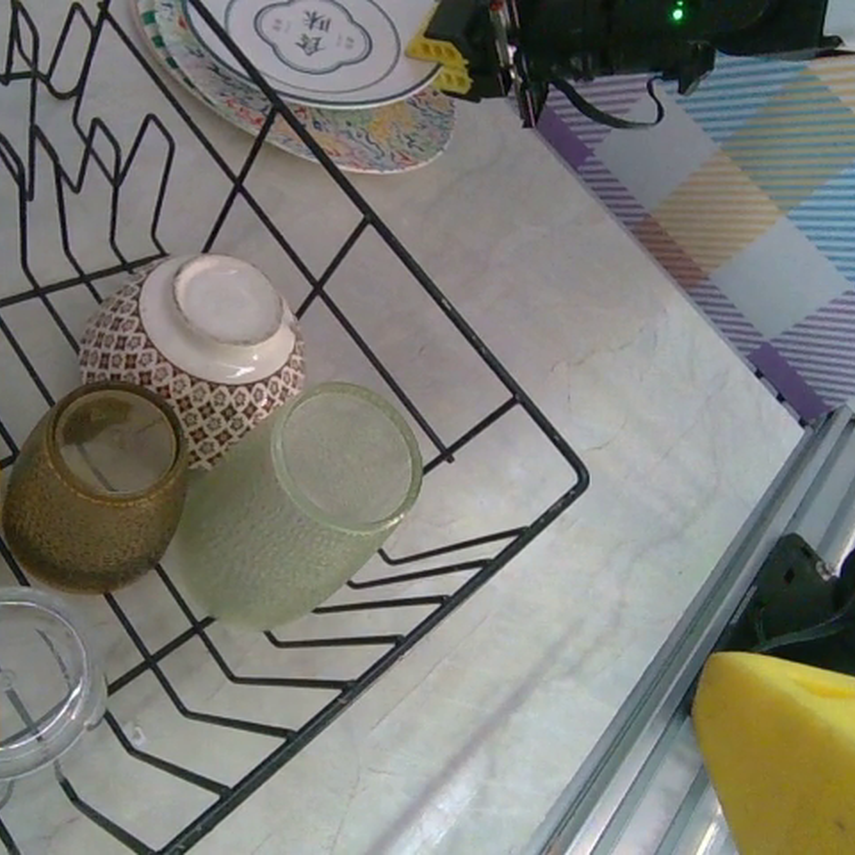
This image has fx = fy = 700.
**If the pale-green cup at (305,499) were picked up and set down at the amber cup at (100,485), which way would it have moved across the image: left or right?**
left

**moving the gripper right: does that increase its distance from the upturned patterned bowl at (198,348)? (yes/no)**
yes

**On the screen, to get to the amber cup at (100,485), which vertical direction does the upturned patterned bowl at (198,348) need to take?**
down

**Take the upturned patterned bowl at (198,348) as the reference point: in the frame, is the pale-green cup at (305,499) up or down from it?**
down

